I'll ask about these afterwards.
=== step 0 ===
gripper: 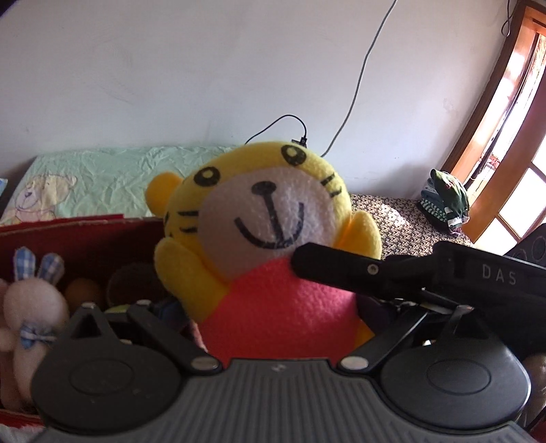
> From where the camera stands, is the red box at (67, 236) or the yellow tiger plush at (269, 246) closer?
the yellow tiger plush
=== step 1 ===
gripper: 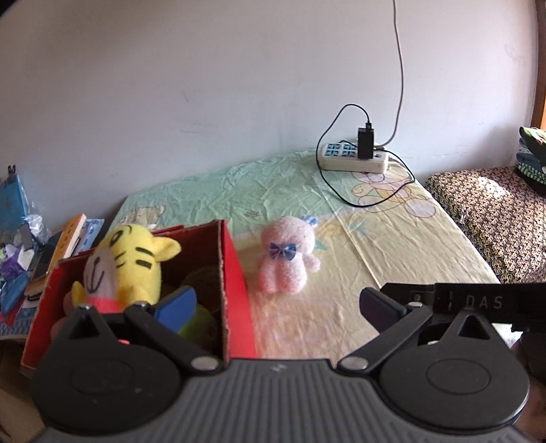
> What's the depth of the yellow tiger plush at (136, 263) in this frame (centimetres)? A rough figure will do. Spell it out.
twenty-one centimetres
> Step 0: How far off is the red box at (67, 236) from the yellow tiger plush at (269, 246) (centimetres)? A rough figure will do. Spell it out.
twenty-three centimetres
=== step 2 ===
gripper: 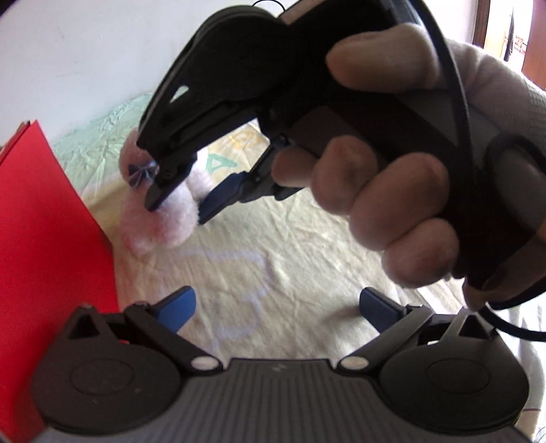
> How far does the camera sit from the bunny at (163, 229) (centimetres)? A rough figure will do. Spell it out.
sixteen centimetres
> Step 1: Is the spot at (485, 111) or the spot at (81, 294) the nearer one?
the spot at (81, 294)
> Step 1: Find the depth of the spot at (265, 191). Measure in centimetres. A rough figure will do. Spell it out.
fifty-seven centimetres
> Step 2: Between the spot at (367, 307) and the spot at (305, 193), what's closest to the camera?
the spot at (367, 307)
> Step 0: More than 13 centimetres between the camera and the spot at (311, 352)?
no
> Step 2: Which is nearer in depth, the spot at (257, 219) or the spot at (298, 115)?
the spot at (298, 115)
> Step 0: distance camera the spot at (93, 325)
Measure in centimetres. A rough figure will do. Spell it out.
seven centimetres
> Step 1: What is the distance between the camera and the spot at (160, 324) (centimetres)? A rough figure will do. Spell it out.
eight centimetres
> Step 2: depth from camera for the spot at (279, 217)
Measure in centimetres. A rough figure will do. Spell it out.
twenty centimetres
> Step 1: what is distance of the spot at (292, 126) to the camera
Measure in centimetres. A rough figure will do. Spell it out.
sixty-six centimetres
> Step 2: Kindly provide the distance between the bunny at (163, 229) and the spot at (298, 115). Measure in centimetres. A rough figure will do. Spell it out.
eleven centimetres
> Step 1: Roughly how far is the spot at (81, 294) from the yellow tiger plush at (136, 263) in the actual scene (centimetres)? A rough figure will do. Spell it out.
eleven centimetres
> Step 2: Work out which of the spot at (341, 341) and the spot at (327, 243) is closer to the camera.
the spot at (341, 341)
